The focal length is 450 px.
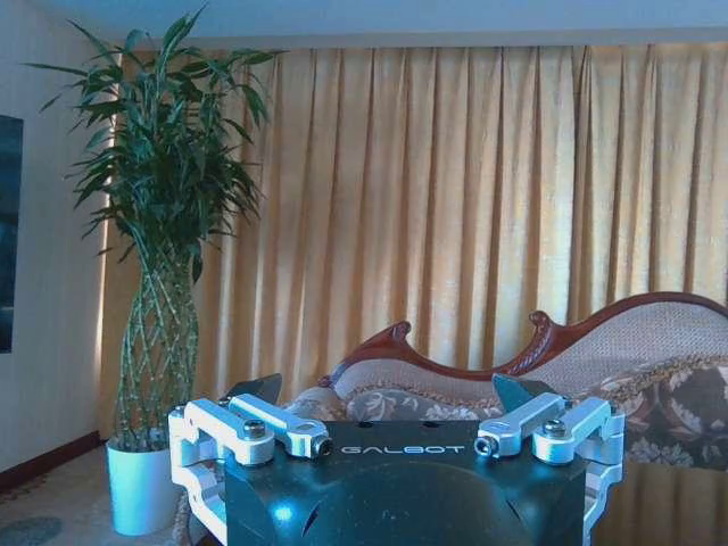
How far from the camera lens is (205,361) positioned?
8.392 feet

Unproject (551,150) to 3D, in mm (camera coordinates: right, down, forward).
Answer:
(972, -670, 2342)

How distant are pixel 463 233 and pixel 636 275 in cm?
91.8

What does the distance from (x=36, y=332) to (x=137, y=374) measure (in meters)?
0.80

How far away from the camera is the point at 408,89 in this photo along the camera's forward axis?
2463 millimetres

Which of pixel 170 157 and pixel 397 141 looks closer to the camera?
pixel 170 157

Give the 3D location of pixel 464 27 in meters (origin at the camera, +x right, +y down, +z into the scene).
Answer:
(0.486, -1.233, 2.191)

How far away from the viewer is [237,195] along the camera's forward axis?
216.3 centimetres

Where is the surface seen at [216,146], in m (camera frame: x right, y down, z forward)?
(-0.663, -0.588, 1.986)

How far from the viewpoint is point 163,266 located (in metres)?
1.87

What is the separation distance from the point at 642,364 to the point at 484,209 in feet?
3.59

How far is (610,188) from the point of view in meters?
2.33

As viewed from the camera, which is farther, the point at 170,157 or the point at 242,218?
the point at 242,218

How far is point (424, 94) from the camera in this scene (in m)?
2.45

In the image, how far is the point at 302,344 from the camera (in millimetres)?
2525

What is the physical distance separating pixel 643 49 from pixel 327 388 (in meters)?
2.37

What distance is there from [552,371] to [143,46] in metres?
2.65

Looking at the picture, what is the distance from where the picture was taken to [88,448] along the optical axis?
2549 millimetres

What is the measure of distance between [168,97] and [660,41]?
2.42 metres

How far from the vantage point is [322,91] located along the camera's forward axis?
252.6 cm
